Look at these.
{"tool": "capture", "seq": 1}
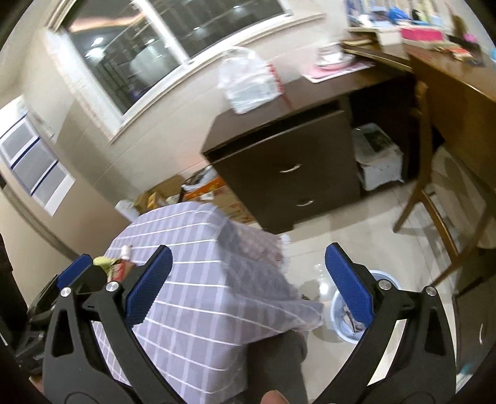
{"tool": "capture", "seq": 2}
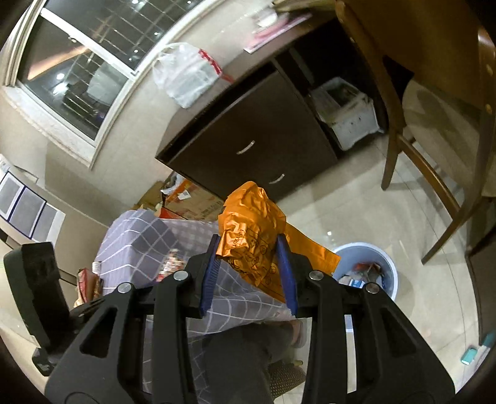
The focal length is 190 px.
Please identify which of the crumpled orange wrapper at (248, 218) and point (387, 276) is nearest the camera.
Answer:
The crumpled orange wrapper at (248, 218), by the look of it.
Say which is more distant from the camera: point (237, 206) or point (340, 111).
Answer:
The farther one is point (340, 111).
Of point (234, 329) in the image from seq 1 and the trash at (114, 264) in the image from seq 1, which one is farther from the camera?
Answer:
The trash at (114, 264) in the image from seq 1 is further.
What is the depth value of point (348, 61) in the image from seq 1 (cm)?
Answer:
65.1 cm.
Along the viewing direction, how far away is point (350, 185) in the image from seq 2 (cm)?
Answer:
It's about 81.1 cm away.
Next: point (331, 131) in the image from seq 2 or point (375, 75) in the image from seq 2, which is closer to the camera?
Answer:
The closer one is point (375, 75) in the image from seq 2.
